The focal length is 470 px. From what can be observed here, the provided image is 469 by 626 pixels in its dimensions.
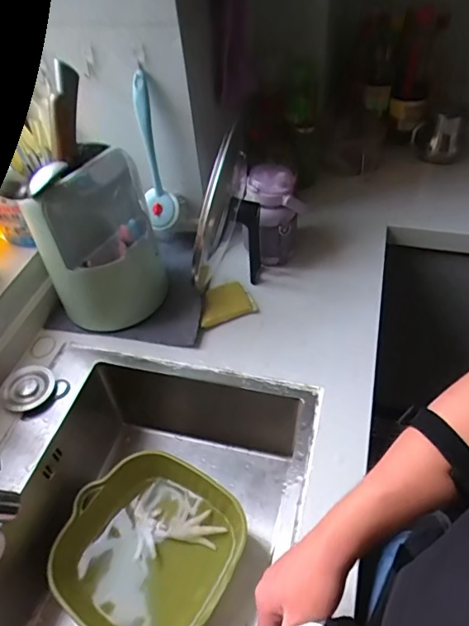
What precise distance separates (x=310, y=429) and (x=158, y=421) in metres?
0.308

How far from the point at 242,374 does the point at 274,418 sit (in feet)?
0.371

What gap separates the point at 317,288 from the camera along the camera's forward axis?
849 millimetres

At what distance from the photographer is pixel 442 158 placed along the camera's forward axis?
1018 millimetres

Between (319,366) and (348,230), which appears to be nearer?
(319,366)

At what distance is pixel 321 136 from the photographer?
37.09 inches

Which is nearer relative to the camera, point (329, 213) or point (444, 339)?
point (329, 213)

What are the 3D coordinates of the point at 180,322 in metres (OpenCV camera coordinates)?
(-0.091, 0.016, 0.783)

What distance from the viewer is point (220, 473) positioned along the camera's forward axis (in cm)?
82.2

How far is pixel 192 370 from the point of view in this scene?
74.0cm

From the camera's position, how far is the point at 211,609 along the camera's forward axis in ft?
2.034

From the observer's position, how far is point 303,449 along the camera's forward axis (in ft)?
2.106

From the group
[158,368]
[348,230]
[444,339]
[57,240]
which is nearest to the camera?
[57,240]

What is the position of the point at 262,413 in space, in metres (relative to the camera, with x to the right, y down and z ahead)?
(0.046, 0.166, 0.774)

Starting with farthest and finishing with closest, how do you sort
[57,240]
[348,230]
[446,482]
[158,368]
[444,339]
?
[444,339] > [348,230] > [158,368] > [57,240] > [446,482]

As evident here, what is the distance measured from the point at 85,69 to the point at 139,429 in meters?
0.613

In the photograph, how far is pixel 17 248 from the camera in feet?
2.571

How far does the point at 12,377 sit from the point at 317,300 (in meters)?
0.520

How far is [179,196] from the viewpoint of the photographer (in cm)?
85.3

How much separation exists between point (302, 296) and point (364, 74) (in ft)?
1.552

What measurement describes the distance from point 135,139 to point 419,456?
0.655 meters

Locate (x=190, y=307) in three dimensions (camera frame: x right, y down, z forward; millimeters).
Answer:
(-75, -9, 791)
